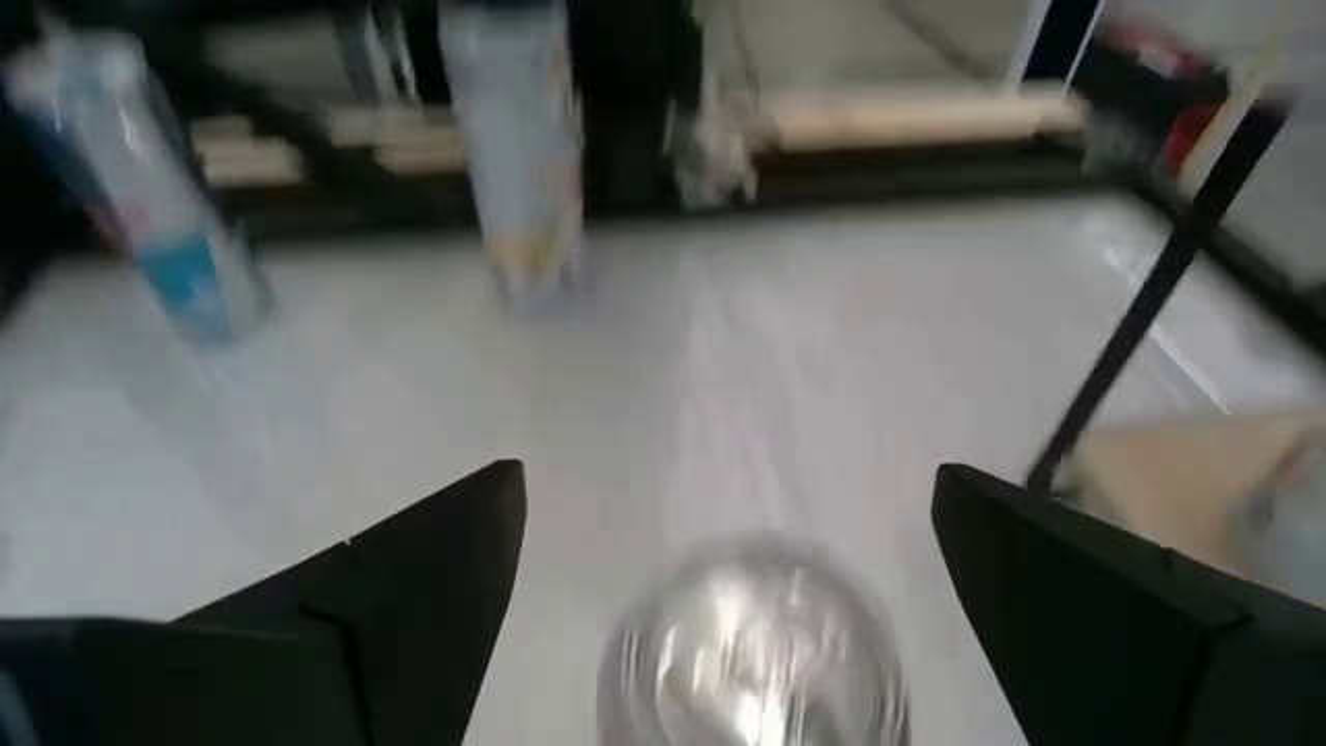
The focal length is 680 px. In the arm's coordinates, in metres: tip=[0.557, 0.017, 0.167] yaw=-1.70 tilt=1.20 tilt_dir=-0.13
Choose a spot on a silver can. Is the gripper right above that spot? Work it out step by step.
Silver can: at (755, 647)
Where the gripper would land: below the image
Offset right in the image: about 0.017 m
Offset up in the image: about 0.051 m
Image right, in the arm's axes = (cos(yaw), sin(yaw)) = (cos(-1.70), sin(-1.70)) = (-0.129, -0.992)
Image up, in the arm's axes = (-sin(yaw), cos(yaw)) = (0.992, -0.129)
Move = offset right * image right + offset up * image up = 0.017 * (-0.129, -0.992) + 0.051 * (0.992, -0.129) = (0.048, -0.023) m
New position = tip + move = (0.557, 0.017) + (0.048, -0.023) = (0.605, -0.006) m
Length of the move = sqrt(0.048^2 + (-0.023)^2) = 0.053 m
Lined up (within 0.02 m)? 0.053 >= 0.02, so no
